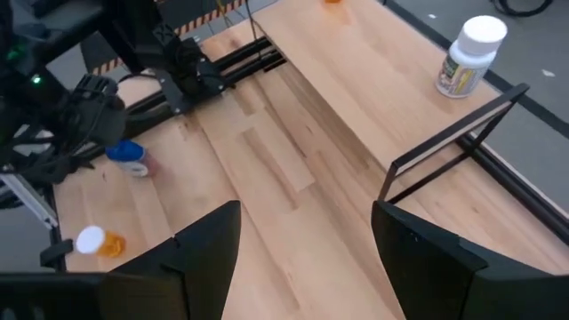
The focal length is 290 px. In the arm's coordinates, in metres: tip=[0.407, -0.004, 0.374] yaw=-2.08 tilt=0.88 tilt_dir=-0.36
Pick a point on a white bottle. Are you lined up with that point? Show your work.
White bottle: at (473, 49)
Going straight down, the gripper lands at: (333, 295)
Offset right in the image ≈ 0.185 m
Offset up in the image ≈ 0.239 m
Image right, in the arm's axes = (cos(yaw), sin(yaw)) = (cos(-2.08), sin(-2.08)) = (-0.487, -0.873)
Image up, in the arm's axes = (-sin(yaw), cos(yaw)) = (0.873, -0.487)
Move = offset right × image right + offset up × image up = 0.185 × (-0.487, -0.873) + 0.239 × (0.873, -0.487) = (0.119, -0.278) m
New position = tip + move = (0.407, -0.004) + (0.119, -0.278) = (0.526, -0.282) m
Distance to move = √(0.119² + (-0.278)²) = 0.302 m
Lined up (within 0.02 m)? 0.302 ≥ 0.02, so no
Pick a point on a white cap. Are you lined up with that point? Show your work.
White cap: at (484, 29)
Going straight down, the gripper lands at: (333, 295)
Offset right in the image ≈ 0.196 m
Offset up in the image ≈ 0.252 m
Image right, in the arm's axes = (cos(yaw), sin(yaw)) = (cos(-2.08), sin(-2.08)) = (-0.487, -0.873)
Image up, in the arm's axes = (-sin(yaw), cos(yaw)) = (0.873, -0.487)
Move = offset right × image right + offset up × image up = 0.196 × (-0.487, -0.873) + 0.252 × (0.873, -0.487) = (0.125, -0.294) m
New position = tip + move = (0.407, -0.004) + (0.125, -0.294) = (0.532, -0.298) m
Distance to move = √(0.125² + (-0.294)²) = 0.319 m
Lined up (within 0.02 m)? 0.319 ≥ 0.02, so no
